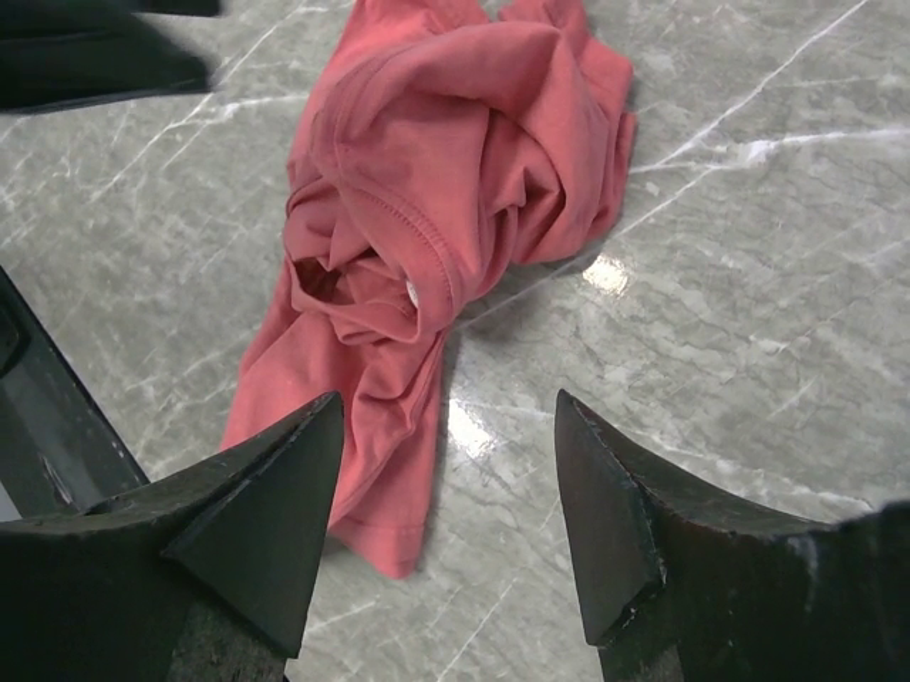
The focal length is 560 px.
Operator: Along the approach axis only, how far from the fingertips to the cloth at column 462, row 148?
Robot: About 16.2 cm.
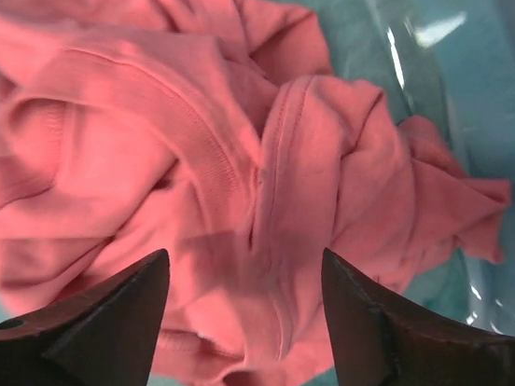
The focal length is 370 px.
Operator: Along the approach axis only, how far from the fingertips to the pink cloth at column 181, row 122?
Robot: About 3.6 cm.
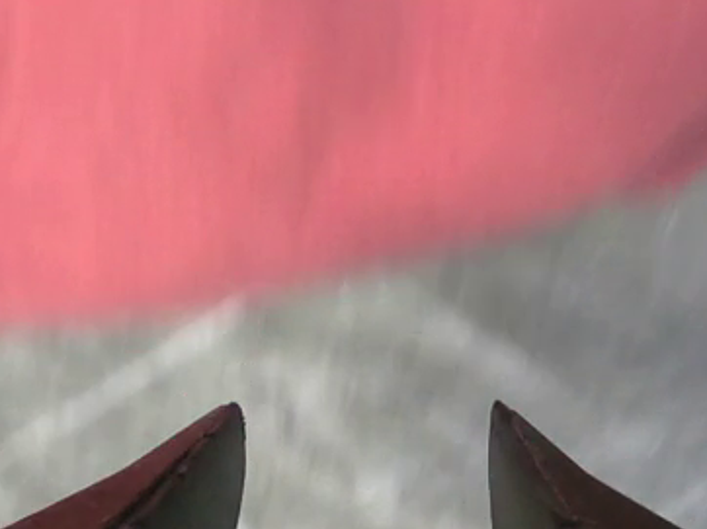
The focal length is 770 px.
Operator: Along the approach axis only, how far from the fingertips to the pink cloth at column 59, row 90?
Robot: About 8.1 cm.
